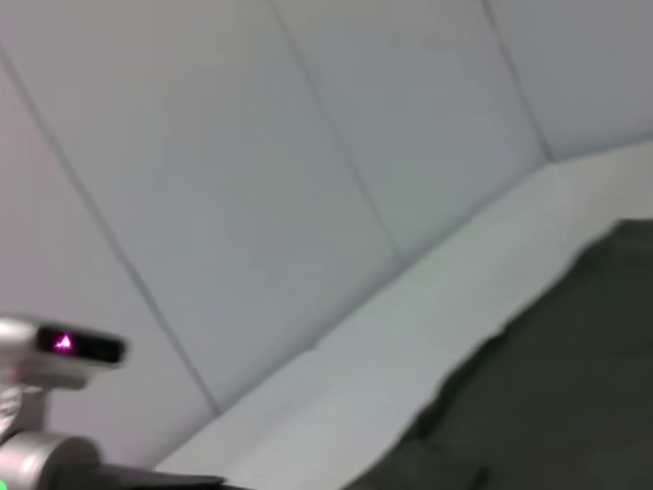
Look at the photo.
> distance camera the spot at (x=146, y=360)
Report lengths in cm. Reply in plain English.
The z-distance from the camera to the spot at (x=146, y=360) is 91.9 cm.
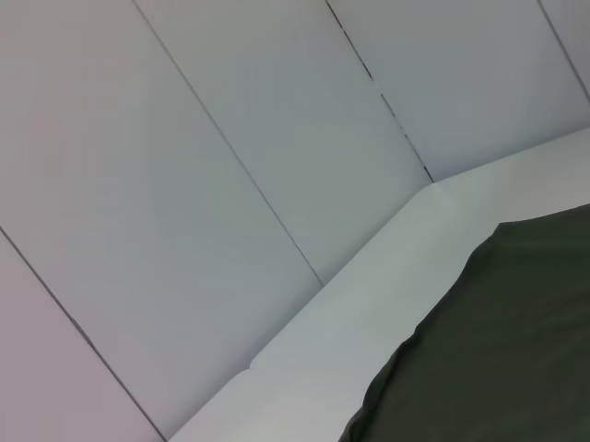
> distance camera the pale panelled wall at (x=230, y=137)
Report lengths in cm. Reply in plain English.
The z-distance from the camera to the pale panelled wall at (x=230, y=137) is 100.1 cm.
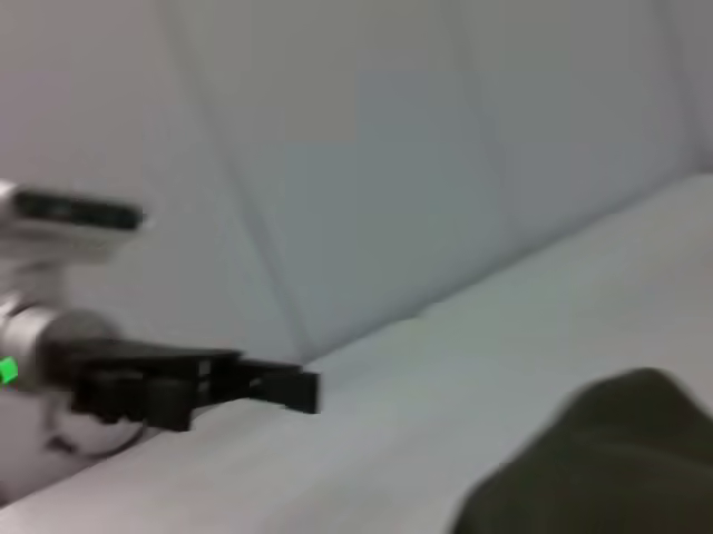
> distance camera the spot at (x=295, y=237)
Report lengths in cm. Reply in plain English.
The z-distance from the camera to the spot at (x=295, y=237) is 91.4 cm.
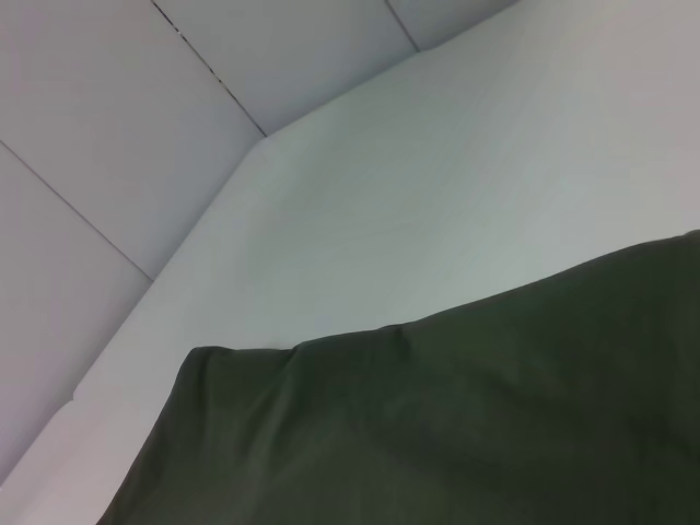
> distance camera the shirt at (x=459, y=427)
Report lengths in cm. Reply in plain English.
The z-distance from the camera to the shirt at (x=459, y=427) is 39.1 cm.
